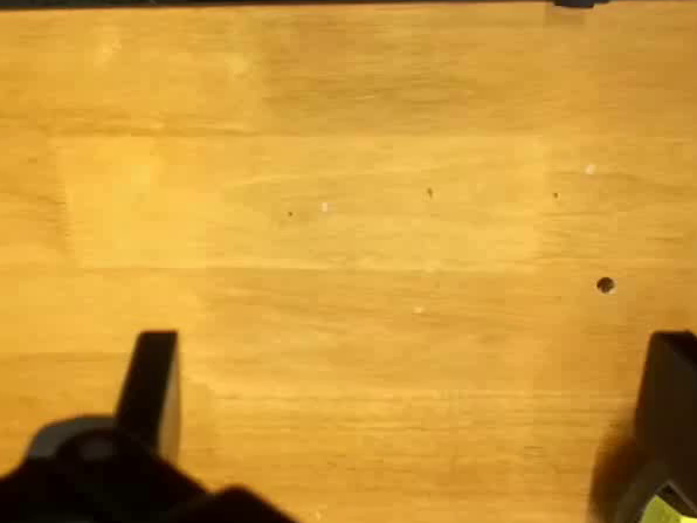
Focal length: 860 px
Estimate the camera's range to point (388, 253). Reply in plain English.
It's about 487 millimetres away.
is point (387, 468) closer than 1200 millimetres to the camera
Yes
Tell me if point (242, 18) is nearer to the camera than 200 millimetres.
No
Tell me how far into the scene point (564, 163) sits, measured from the camera. Reply in plain English.
Roughly 467 millimetres.
